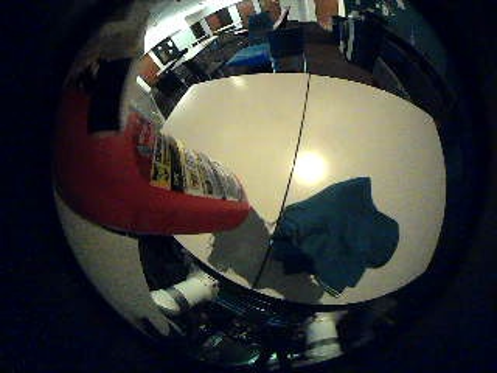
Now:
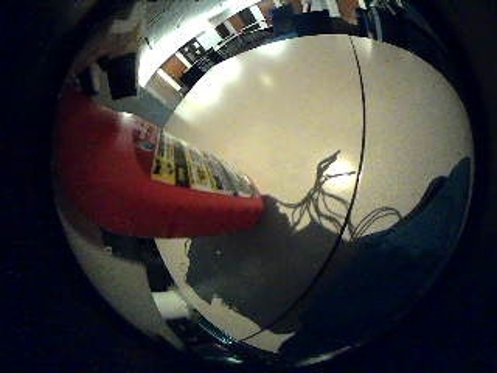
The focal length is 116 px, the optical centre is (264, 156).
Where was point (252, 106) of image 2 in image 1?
[240, 144]
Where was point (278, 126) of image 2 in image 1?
[256, 159]
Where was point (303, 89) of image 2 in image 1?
[268, 136]
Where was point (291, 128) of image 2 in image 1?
[262, 161]
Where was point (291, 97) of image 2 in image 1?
[261, 141]
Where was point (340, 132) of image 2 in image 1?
[283, 164]
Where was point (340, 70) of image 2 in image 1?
[291, 121]
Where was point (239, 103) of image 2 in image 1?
[231, 139]
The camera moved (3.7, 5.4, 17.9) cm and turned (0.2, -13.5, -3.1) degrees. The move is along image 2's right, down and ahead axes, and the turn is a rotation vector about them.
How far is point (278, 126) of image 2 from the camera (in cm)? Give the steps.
Match in image 1: (256, 159)
Lens distortion: small
Corrected for the turn = (256, 159) rotated by (-0.2, 13.5, 3.1) degrees = (283, 160)
Disparity in y = 160 − 126 = 34 px
Pixels from centre = 160 − 156 = 4 px
Depth = (focal length × move down − pixels from centre × move ahead) ÷ disparity = (116 × 5.4 − 4 × 17.9) ÷ 34 = (626.4 − 71.6) ÷ 34 = 554.8 ÷ 34 = 16.3 cm
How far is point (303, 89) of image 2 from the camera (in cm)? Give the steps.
Match in image 1: (268, 136)
Lens distortion: too large to triangulate
Estimated depth ≈ 17.4 cm
